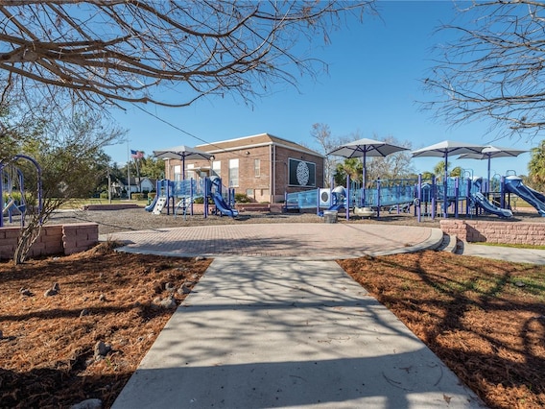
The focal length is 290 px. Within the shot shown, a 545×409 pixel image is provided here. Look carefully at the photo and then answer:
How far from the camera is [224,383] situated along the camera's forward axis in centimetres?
204

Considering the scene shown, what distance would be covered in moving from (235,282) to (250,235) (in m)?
4.95

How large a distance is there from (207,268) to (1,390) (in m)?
3.16

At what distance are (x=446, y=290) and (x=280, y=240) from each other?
15.1 ft

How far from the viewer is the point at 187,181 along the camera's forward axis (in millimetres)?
17172

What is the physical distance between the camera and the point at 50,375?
6.85 ft

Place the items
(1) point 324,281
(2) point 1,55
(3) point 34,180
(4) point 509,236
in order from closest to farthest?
(2) point 1,55, (1) point 324,281, (3) point 34,180, (4) point 509,236

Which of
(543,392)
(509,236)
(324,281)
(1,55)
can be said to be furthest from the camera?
(509,236)

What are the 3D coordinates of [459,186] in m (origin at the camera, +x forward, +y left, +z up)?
(15.90, -10.05, 0.95)

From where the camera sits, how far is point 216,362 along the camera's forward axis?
2.29 meters

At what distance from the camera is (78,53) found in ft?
8.92

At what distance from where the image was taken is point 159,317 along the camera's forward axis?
309 cm

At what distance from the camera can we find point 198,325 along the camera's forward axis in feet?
9.49

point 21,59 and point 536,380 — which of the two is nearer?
point 536,380

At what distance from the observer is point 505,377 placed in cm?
216

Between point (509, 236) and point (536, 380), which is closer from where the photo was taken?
point (536, 380)

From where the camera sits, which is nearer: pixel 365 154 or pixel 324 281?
pixel 324 281

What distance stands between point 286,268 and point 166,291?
2014mm

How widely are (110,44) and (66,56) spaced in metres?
0.49

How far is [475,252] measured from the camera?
282 inches

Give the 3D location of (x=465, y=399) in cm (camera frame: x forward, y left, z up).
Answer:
(193, -126, -128)

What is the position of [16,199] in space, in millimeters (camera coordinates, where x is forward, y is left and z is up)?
(15305, 13376, 271)

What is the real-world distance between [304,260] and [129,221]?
1074 cm
